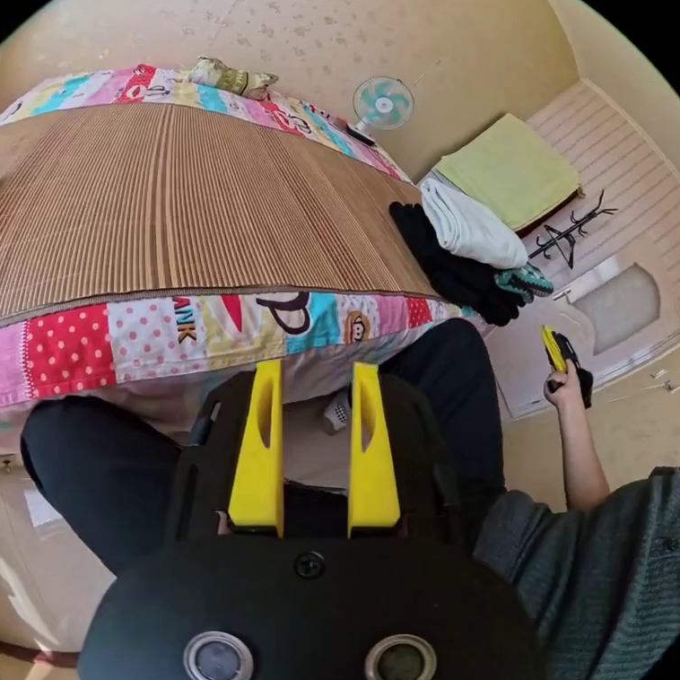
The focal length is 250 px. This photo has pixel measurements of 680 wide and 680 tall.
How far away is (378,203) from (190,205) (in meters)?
0.730

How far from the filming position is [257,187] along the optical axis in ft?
1.705

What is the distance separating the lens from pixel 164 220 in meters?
0.327

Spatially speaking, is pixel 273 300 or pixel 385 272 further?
pixel 385 272

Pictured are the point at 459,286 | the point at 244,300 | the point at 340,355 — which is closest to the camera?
the point at 244,300

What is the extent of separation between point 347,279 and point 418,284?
292 mm

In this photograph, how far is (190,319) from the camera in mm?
290

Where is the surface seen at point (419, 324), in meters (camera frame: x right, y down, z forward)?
(0.202, -0.042, 0.631)

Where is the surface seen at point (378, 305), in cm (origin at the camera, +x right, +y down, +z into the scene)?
(8.2, -7.4, 54.2)

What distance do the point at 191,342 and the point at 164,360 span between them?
4.1 centimetres

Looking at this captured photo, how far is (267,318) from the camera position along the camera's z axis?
0.367m

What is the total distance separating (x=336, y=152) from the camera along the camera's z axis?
3.350 feet

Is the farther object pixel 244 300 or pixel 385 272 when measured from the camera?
pixel 385 272

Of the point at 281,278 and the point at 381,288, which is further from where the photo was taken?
the point at 381,288

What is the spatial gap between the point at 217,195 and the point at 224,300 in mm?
266

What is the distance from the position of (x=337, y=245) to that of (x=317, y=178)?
336mm

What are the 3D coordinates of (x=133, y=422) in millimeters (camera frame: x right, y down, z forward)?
(-260, 99, 241)

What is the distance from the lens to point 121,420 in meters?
0.222

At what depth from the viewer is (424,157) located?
2069 mm

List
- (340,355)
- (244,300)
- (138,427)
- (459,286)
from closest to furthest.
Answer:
(138,427) → (244,300) → (340,355) → (459,286)

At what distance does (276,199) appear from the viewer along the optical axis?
0.536m

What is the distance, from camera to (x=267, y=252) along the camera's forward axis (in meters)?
0.422

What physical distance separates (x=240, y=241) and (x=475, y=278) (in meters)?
0.721
